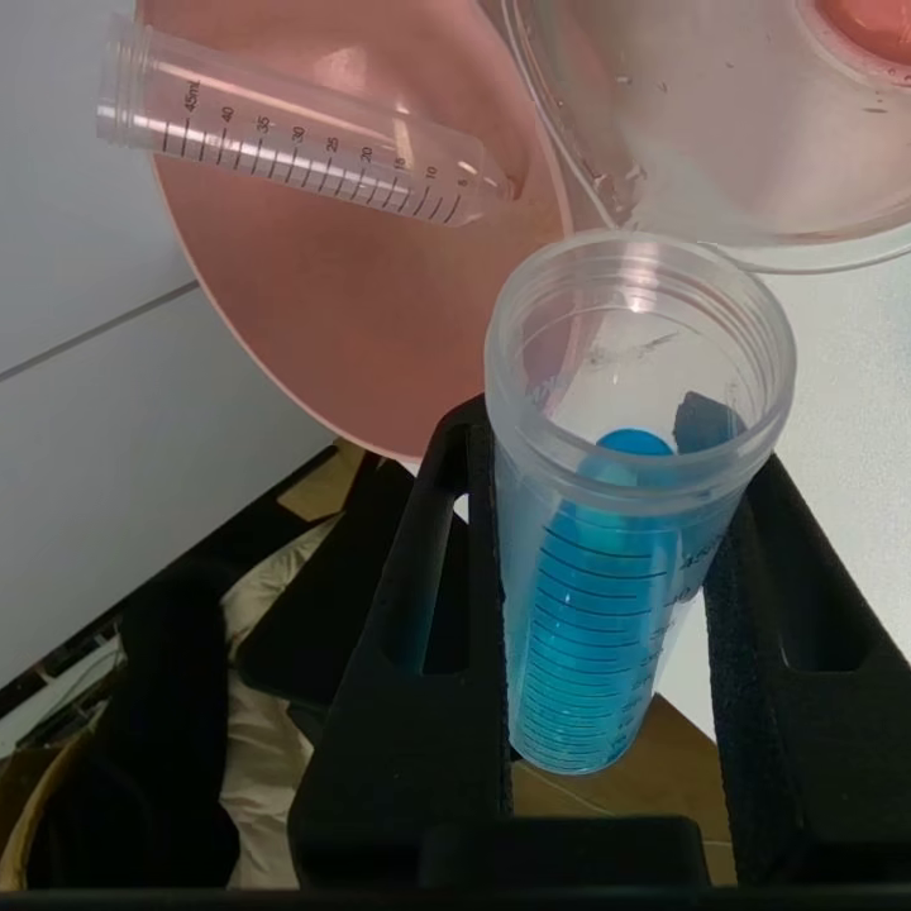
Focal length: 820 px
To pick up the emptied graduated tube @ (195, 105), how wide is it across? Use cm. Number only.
2.8
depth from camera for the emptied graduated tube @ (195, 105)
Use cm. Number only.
20.6
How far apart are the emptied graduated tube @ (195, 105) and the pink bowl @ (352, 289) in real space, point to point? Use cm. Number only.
8.4
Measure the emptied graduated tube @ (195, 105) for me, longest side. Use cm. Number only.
10.9
